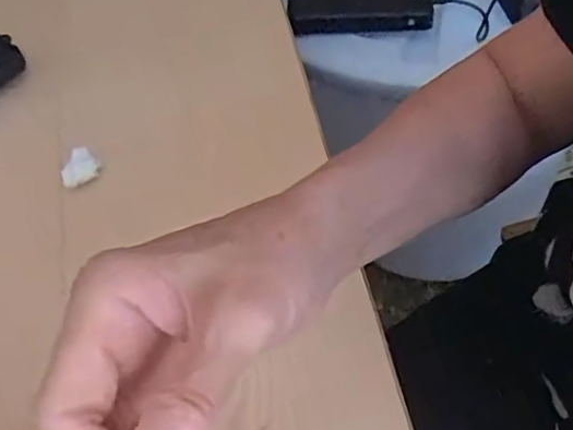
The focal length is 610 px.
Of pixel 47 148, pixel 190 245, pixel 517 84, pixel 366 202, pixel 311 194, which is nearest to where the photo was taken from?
pixel 190 245

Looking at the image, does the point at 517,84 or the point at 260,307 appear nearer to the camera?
the point at 260,307

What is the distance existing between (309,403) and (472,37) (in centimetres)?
44.9

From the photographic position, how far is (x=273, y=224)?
240 millimetres

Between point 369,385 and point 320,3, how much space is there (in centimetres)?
46.0

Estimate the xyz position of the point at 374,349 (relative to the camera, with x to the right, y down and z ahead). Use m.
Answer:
(0.056, 0.085, 0.381)

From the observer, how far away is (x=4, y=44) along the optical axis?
0.55 m

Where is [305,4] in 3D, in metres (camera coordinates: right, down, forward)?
(0.024, -0.232, 0.692)

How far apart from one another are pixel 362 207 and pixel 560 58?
0.534 ft

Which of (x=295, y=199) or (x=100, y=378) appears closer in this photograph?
(x=100, y=378)

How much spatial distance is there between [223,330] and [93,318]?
4.3 centimetres

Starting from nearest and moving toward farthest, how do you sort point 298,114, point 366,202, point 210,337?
point 210,337, point 366,202, point 298,114

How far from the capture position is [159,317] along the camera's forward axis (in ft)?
0.75

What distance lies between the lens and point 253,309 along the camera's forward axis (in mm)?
214

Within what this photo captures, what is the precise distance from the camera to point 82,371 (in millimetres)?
214

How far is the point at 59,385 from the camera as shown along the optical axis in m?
0.21

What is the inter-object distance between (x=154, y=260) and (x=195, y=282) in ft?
0.05

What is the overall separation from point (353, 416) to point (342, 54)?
1.372ft

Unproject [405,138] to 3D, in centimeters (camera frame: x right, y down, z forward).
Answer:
(6.1, -3.9, 30.9)

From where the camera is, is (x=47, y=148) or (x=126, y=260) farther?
(x=47, y=148)

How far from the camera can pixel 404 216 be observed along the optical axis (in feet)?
1.01

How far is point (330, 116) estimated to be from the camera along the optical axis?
66.3cm

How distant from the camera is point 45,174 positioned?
23.67 inches
